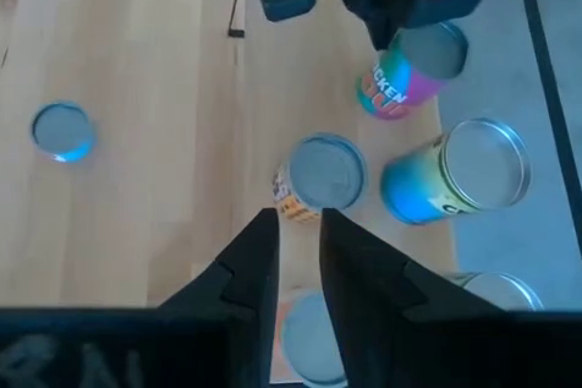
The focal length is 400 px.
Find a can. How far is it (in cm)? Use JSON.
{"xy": [465, 174], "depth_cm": 27.4}
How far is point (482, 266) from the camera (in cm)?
144.7
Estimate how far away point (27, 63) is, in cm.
49.2
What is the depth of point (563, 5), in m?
1.867
